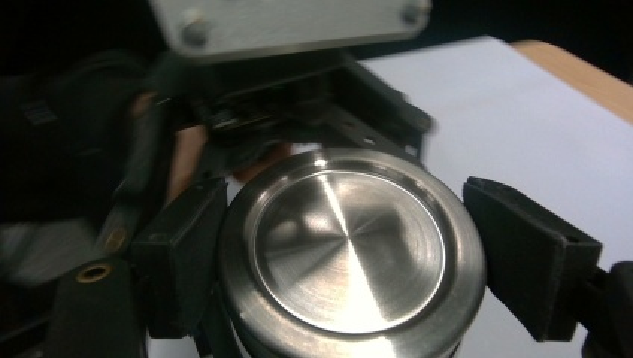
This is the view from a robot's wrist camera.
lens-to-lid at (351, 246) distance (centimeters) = 7.7
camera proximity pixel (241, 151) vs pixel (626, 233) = pixel (241, 151)
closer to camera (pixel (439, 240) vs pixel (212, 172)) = pixel (439, 240)
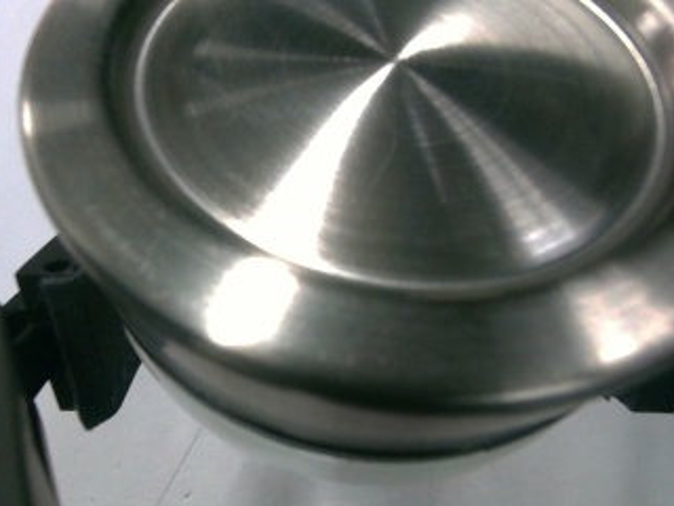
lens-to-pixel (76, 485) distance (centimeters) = 16.8
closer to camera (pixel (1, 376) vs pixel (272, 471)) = pixel (1, 376)
